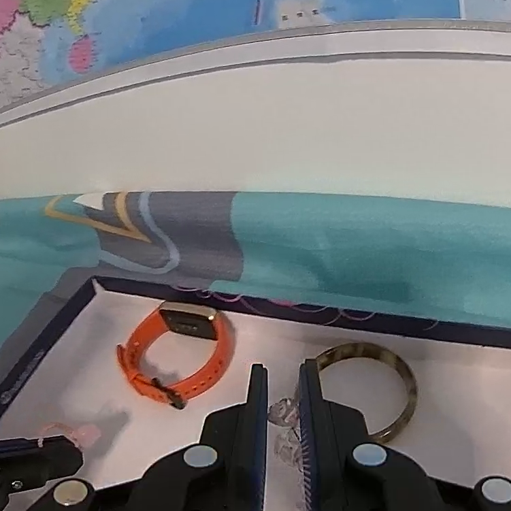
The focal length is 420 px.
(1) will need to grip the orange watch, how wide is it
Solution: 6.5 centimeters
